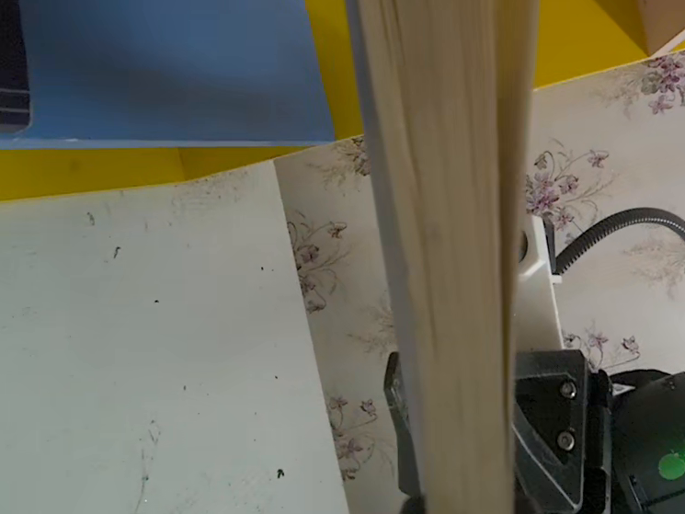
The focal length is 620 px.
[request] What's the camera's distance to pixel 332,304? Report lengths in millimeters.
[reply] around 829 mm
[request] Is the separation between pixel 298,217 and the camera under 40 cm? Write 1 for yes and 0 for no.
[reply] 0
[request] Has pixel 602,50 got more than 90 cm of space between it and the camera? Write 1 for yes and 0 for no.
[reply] 0
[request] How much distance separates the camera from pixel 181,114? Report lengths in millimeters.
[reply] around 310 mm
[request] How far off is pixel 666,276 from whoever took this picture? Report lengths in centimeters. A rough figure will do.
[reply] around 70 cm
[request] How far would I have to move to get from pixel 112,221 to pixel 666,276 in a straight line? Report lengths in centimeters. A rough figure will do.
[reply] around 59 cm
